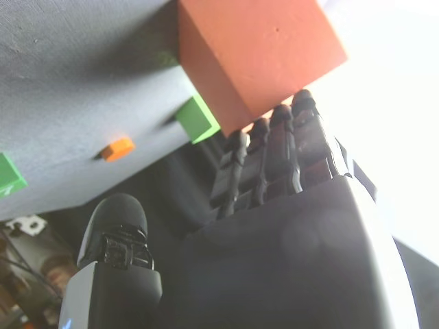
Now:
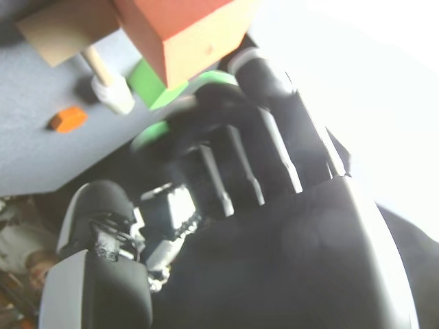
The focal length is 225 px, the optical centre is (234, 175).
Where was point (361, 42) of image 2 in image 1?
[400, 87]
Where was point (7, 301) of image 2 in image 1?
[13, 303]
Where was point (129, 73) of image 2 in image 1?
[178, 109]
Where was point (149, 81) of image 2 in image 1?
[196, 117]
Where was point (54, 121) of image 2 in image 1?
[105, 152]
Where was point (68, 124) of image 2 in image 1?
[117, 154]
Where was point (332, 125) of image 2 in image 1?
[361, 161]
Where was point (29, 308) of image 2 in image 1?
[37, 311]
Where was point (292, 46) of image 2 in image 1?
[327, 83]
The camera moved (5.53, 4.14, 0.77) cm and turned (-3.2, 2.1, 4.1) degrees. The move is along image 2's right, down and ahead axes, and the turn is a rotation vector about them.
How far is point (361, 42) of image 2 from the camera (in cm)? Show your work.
Same point in image 1: (400, 87)
Lens distortion: small
With the camera's turn undone = (400, 87) rotated by (3.2, -2.1, -4.1) degrees = (384, 63)
Shift in x = 384 - 361 = 23 px
Pixels from centre = 384 - 234 = 150 px
Depth = (focal length * move right - pixels from centre * move ahead) / shift = (225 * 5.53 - 150 * 0.77) / 23 = (1244.25 - 115.5) / 23 = 1128.75 / 23 = 49.1 cm
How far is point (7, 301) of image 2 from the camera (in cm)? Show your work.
Same point in image 1: (13, 303)
Lens distortion: too large to triangulate
Depth ≈ 167.9 cm
